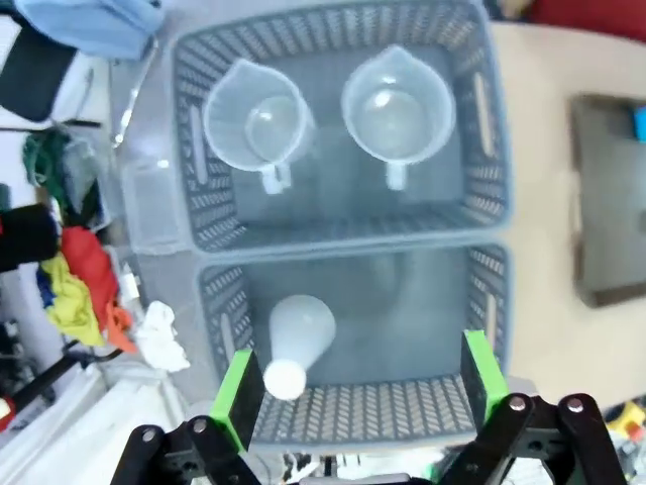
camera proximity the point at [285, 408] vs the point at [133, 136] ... The point at [285, 408].
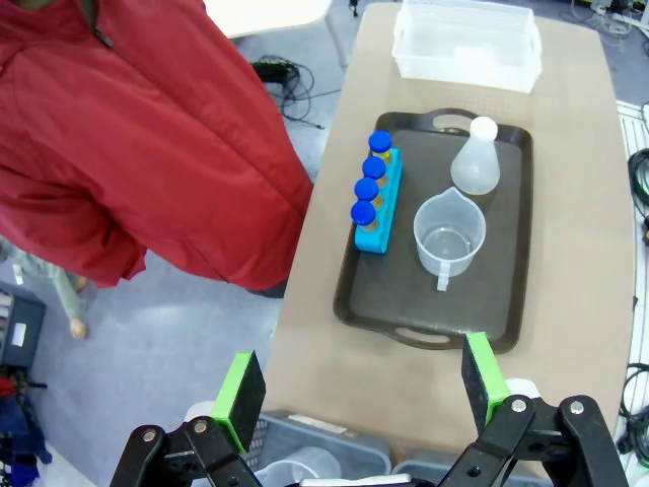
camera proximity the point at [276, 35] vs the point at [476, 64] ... The point at [476, 64].
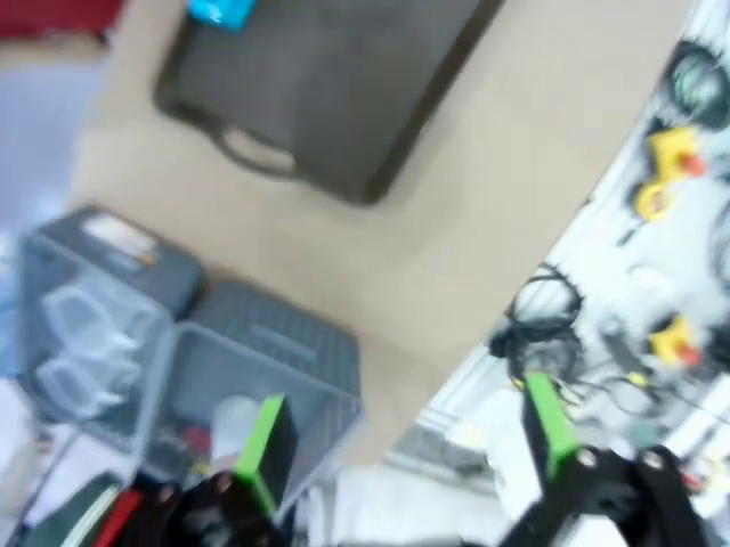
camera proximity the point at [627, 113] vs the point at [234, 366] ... The point at [627, 113].
